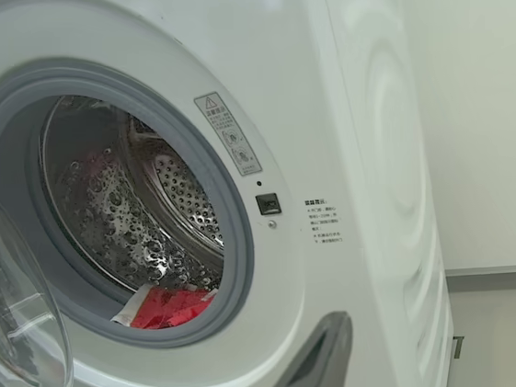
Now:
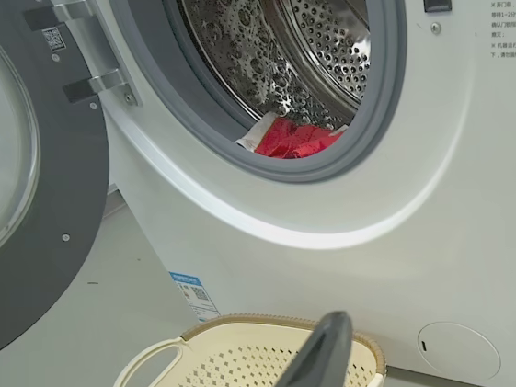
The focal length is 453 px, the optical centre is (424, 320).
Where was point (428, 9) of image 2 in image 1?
[263, 212]
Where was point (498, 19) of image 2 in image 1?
[314, 219]
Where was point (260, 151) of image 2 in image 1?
[136, 324]
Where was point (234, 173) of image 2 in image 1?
[112, 346]
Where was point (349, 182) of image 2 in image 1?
[221, 341]
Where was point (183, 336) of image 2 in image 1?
out of view
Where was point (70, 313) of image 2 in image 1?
out of view
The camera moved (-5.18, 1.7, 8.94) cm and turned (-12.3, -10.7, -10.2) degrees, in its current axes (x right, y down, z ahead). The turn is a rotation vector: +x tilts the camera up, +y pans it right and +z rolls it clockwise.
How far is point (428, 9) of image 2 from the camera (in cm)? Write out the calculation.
Same point in image 1: (263, 212)
Lens distortion: small
Corrected for the turn = (263, 212) rotated by (12.3, 10.7, 10.2) degrees = (375, 89)
Shift in y = 89 - 9 = 80 px
Pixels from centre = 89 - 320 = -231 px
Depth = (focal length · move down - pixels from centre · move ahead) / shift = (453 · 1.7 - (-231) · 8.94) / 80 = (770.1 - (-2065.14)) / 80 = 2835.24 / 80 = 35.4 cm
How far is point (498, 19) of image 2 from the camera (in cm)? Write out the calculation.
Same point in image 1: (314, 219)
Lens distortion: small
Corrected for the turn = (314, 219) rotated by (12.3, 10.7, 10.2) degrees = (425, 102)
Shift in y = 102 - 19 = 83 px
Pixels from centre = 102 - 320 = -218 px
Depth = (focal length · move down - pixels from centre · move ahead) / shift = (453 · 1.7 - (-218) · 8.94) / 83 = (770.1 - (-1948.92)) / 83 = 2719.02 / 83 = 32.8 cm
